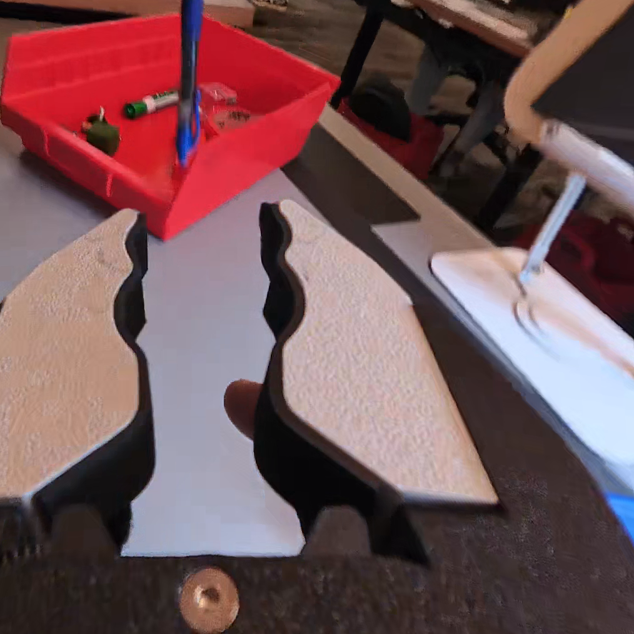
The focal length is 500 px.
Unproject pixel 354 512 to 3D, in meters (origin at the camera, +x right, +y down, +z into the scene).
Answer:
(0.003, 0.022, 0.066)

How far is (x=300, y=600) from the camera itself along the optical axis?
5.4 centimetres

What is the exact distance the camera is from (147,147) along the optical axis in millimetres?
503

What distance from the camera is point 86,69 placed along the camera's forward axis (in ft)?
1.48

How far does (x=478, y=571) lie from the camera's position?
0.212ft

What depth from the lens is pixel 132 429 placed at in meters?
0.07

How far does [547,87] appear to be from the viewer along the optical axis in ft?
1.53

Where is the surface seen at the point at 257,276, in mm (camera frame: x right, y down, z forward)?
(-58, -38, 436)

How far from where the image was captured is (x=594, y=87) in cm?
44.5

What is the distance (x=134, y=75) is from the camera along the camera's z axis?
517 millimetres

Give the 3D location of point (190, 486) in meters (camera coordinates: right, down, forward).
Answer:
(-0.077, 0.094, 0.293)

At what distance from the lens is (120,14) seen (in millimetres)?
707
